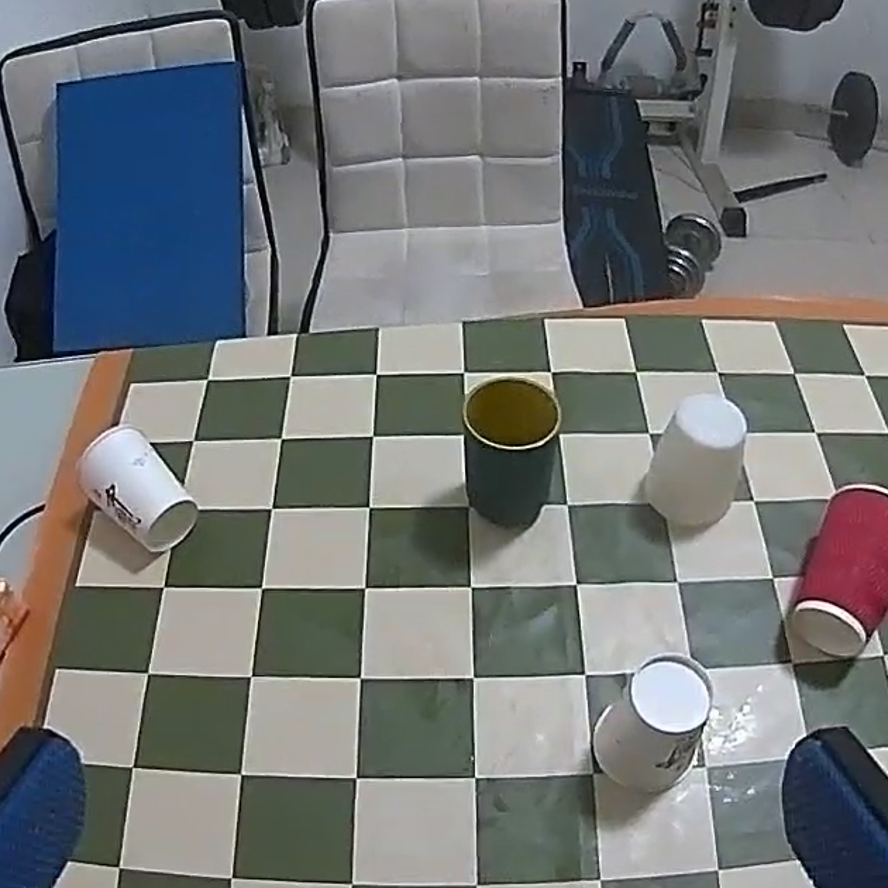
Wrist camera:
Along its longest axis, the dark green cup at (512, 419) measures twelve centimetres.
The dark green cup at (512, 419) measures seven centimetres across.
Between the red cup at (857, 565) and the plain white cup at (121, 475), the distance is fifty-eight centimetres.
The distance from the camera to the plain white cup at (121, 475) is sixty-seven centimetres.
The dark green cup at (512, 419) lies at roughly sixty-six centimetres from the camera.
